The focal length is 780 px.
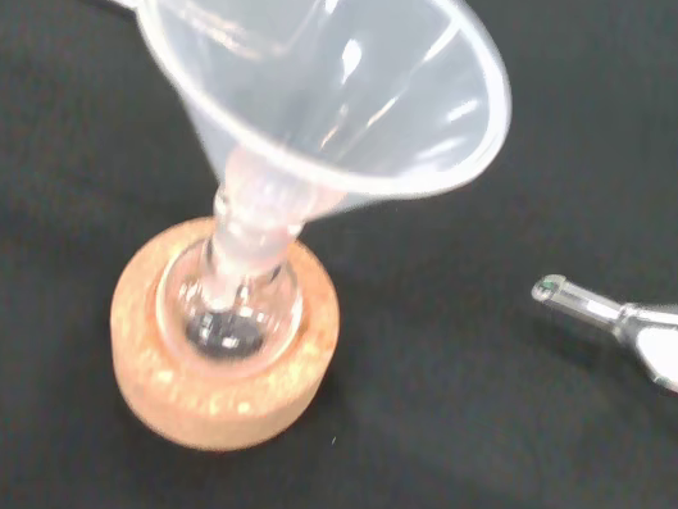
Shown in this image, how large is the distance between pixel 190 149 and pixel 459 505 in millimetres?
185

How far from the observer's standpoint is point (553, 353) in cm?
32.8

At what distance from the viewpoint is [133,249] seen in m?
0.312

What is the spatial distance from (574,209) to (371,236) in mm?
106

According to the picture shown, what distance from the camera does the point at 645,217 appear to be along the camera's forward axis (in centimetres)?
38.2

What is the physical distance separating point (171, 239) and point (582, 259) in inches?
7.40

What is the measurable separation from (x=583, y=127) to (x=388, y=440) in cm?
21.0

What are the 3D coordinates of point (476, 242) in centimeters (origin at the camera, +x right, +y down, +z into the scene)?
(6.2, -0.5, 35.1)

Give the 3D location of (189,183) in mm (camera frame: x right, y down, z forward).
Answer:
(-64, -30, 335)

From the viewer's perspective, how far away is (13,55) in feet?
1.155

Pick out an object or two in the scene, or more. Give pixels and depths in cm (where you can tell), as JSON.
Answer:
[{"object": "small round-bottom flask", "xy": [231, 312], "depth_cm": 25.7}, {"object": "cork ring stand", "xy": [221, 349]}, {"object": "clear plastic funnel", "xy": [323, 67]}]

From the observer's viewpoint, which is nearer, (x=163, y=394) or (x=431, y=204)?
(x=163, y=394)

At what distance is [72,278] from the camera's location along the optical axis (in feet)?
0.983

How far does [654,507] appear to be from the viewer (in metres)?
0.300

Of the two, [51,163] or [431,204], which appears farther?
[431,204]

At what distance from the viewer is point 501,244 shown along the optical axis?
1.161 feet

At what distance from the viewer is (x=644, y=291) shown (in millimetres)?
357

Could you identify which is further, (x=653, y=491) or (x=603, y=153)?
(x=603, y=153)
